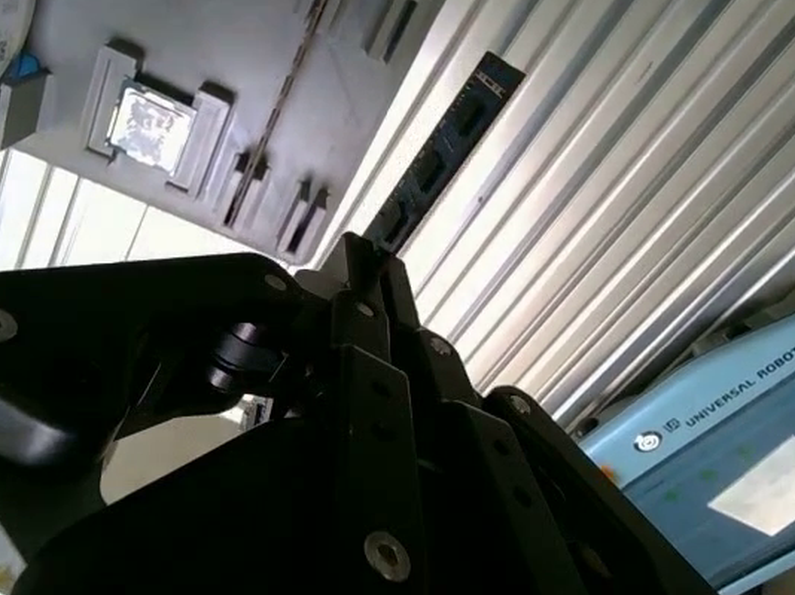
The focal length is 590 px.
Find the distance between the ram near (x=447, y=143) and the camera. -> 139 mm
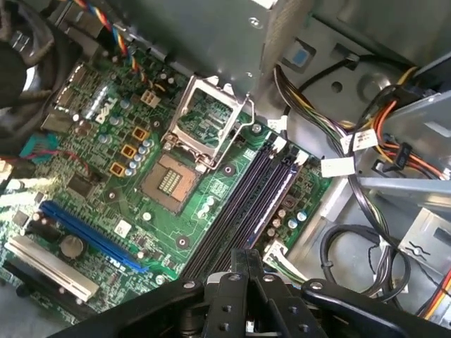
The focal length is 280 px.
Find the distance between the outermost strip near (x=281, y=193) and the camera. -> 209 mm
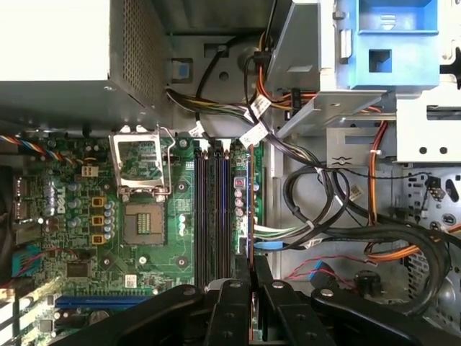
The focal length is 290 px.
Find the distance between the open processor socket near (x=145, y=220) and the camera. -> 282 mm
